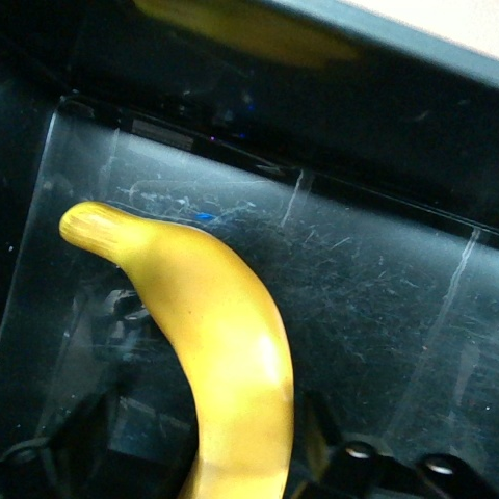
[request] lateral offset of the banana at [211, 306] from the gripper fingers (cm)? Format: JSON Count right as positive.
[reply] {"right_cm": 0.4}
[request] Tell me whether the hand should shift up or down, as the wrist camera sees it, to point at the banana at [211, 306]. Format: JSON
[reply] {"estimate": "up"}
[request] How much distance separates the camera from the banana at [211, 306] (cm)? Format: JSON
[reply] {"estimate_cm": 12.3}
